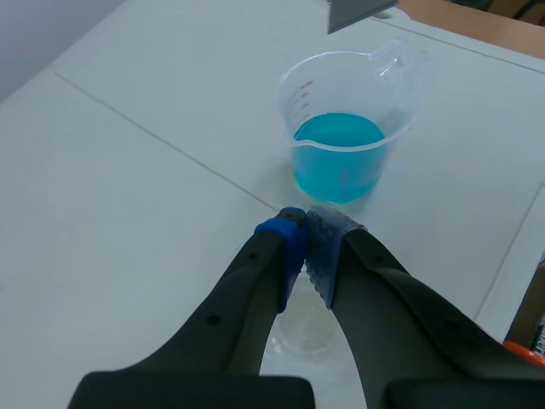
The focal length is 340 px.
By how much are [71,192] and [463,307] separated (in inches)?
14.31

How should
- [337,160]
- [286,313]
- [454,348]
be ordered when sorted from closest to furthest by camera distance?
1. [454,348]
2. [337,160]
3. [286,313]

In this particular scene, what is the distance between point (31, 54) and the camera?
1.676 ft

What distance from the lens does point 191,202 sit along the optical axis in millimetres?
308

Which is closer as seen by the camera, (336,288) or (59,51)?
(336,288)

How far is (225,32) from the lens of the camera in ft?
1.33

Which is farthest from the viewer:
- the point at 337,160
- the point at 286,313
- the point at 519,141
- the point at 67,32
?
the point at 67,32

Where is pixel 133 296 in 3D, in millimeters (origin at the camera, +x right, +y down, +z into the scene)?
(-118, 71, 277)

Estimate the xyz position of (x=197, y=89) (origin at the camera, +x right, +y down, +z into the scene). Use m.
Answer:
(-0.086, -0.135, 0.369)

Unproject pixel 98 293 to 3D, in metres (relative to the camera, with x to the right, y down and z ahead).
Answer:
(-0.150, 0.069, 0.282)

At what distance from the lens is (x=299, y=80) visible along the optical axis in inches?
10.20

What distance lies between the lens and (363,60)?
0.25m

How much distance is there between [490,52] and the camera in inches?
13.27

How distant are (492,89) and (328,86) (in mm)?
173

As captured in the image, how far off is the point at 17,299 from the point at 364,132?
0.33m

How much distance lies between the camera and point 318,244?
12.2 cm

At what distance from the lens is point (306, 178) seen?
10.45 inches

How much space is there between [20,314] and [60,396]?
0.271ft

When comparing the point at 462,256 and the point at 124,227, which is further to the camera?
the point at 124,227

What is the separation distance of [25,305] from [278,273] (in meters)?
0.29

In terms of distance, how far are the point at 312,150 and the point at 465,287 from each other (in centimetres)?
15.1

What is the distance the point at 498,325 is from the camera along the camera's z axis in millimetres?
230

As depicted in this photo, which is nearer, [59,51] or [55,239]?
[55,239]
